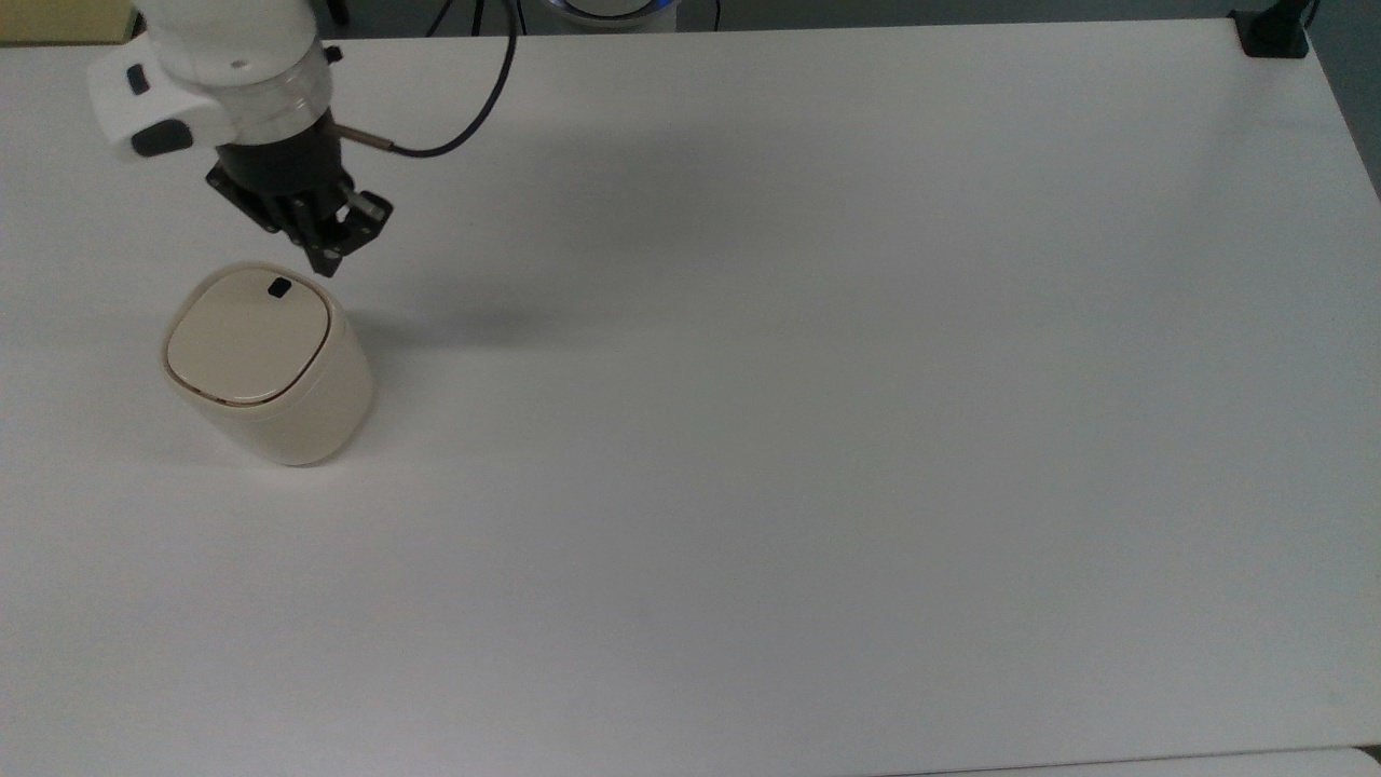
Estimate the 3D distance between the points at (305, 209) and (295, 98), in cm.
11.1
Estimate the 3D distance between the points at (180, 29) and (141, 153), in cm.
8.9
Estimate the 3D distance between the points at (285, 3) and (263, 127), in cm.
7.5
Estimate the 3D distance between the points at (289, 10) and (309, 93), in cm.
5.2
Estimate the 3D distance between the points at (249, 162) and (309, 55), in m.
0.085
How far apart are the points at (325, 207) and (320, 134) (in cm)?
6.7
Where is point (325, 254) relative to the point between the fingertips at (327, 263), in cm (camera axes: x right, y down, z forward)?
0.8, -0.4, -2.6
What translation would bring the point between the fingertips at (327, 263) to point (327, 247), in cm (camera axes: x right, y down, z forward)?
1.4, -0.7, -3.7
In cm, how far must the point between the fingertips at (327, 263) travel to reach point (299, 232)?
5.4
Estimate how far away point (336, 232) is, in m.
0.693
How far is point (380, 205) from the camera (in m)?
0.660
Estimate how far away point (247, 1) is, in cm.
48.1
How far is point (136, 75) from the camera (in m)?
0.534
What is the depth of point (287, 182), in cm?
60.2
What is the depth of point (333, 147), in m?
0.617
